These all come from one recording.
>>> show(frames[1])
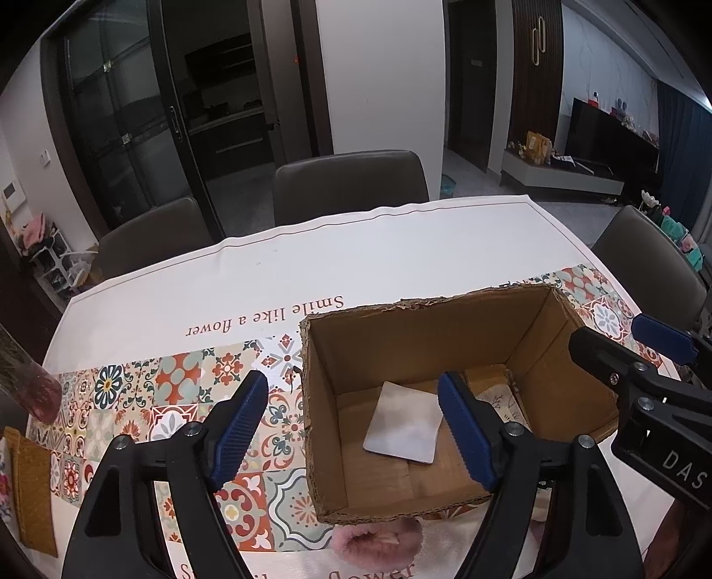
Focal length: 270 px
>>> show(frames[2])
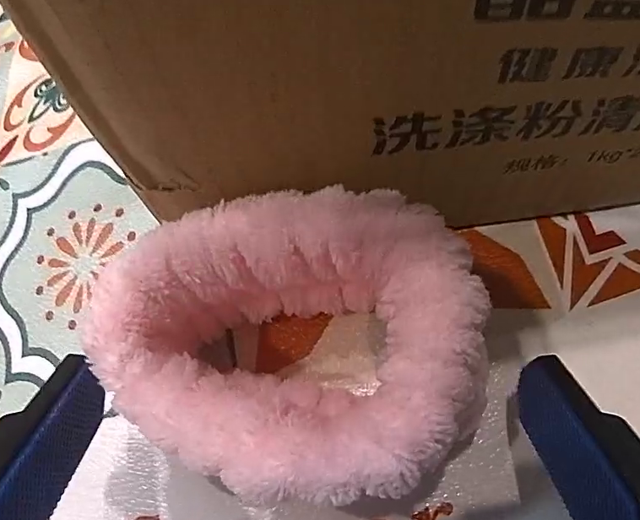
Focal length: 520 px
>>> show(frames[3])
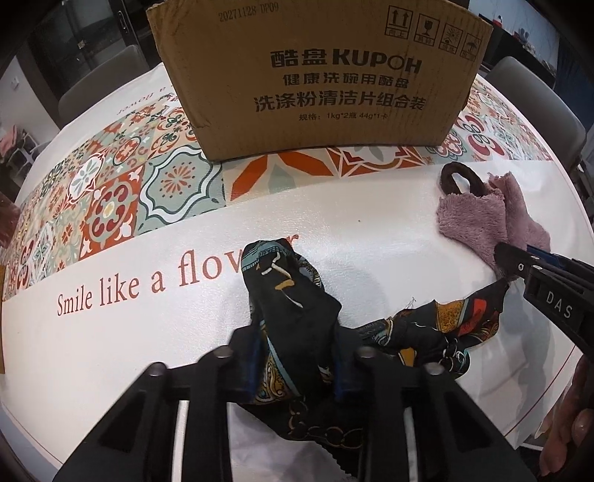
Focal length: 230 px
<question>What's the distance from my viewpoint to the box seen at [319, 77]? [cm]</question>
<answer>About 11.8 centimetres.</answer>
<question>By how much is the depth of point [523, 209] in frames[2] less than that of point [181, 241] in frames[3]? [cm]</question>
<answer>2.5 centimetres.</answer>
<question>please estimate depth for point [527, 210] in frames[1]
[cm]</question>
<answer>About 58.9 centimetres.</answer>
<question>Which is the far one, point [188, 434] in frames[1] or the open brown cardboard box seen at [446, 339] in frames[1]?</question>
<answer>The open brown cardboard box seen at [446, 339] in frames[1].</answer>
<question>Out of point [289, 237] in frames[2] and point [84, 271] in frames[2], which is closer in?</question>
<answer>Point [289, 237] in frames[2].</answer>
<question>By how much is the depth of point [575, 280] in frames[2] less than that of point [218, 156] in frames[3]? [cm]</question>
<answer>4.0 centimetres.</answer>
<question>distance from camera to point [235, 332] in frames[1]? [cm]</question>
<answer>About 40.1 centimetres.</answer>
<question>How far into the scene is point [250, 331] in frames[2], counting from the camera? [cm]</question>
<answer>About 14.4 centimetres.</answer>
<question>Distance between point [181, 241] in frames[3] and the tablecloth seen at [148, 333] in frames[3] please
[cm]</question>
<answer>About 7.6 centimetres.</answer>
